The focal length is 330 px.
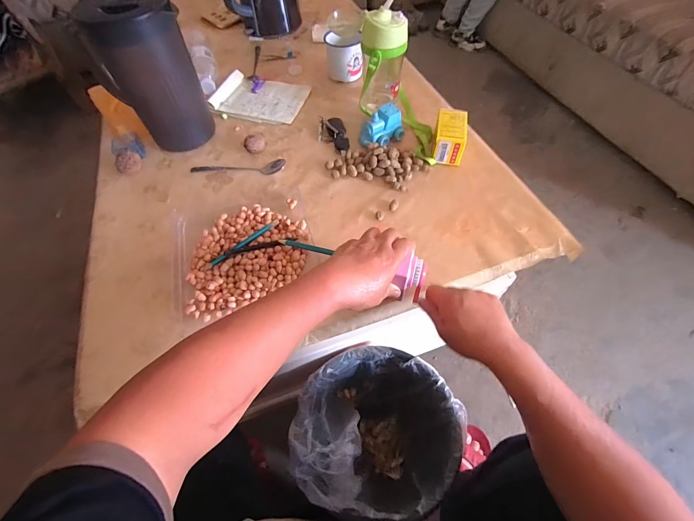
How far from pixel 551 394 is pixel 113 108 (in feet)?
2.955

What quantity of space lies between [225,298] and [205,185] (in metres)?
0.242

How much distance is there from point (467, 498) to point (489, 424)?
0.390 meters

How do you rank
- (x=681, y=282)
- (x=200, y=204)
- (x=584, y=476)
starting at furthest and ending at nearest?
(x=681, y=282), (x=200, y=204), (x=584, y=476)

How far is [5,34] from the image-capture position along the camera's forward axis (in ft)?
4.055

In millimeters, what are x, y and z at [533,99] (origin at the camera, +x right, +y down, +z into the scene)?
(824, -709, 1437)

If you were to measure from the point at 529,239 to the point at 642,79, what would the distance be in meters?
1.038

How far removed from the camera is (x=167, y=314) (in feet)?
1.428

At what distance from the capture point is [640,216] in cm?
104.1

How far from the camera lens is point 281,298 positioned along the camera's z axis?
30.9cm

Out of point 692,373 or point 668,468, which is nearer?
point 668,468

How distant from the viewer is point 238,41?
33.73 inches

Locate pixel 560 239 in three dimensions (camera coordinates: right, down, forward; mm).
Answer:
(318, -31, 486)

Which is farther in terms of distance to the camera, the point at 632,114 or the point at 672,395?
the point at 632,114

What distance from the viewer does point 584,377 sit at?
819mm

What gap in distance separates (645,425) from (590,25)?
1297mm

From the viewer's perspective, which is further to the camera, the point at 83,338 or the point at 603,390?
the point at 603,390

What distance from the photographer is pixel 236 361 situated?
271mm

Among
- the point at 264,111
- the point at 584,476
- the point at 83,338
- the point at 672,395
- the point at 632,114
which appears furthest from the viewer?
the point at 632,114

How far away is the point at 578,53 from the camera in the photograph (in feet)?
4.046

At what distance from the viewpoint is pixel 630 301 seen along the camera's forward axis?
2.985ft

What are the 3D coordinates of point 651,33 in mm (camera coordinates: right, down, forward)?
(937, -699, 1003)

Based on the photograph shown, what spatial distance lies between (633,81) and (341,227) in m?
1.228
